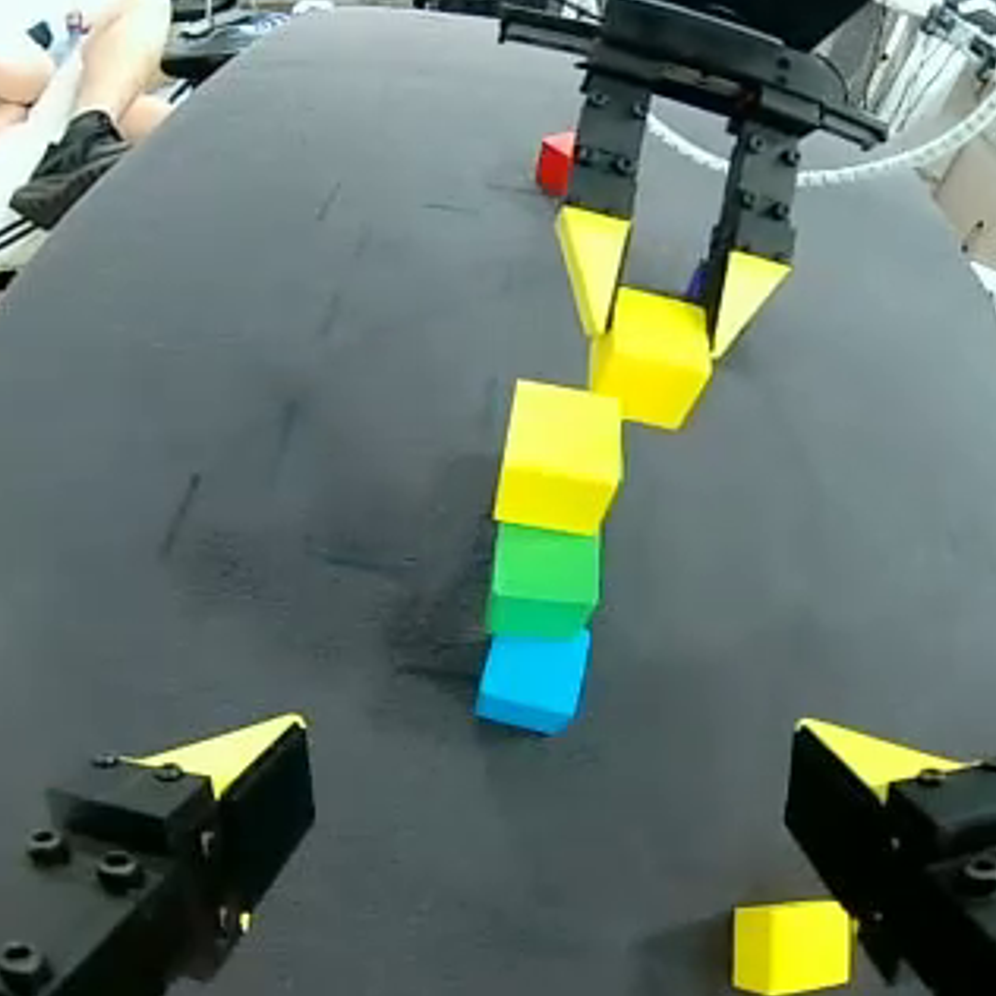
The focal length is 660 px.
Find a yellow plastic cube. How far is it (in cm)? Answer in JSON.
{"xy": [654, 360], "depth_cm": 18.9}
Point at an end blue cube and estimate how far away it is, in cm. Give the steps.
Pixel: (534, 676)
Edge pixels: (488, 666), (580, 686)
Apparent size = sqrt((580 - 488)^2 + (686 - 666)^2) = 94 px
True size ≈ 3.0 cm
Distance from the camera = focal length * true size / apparent size = 660 * 3.0 / 94 = 21.1 cm
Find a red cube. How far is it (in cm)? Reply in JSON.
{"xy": [550, 159], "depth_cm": 38.4}
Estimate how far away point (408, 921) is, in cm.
17.7
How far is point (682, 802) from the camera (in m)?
0.214
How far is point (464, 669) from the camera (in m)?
0.228
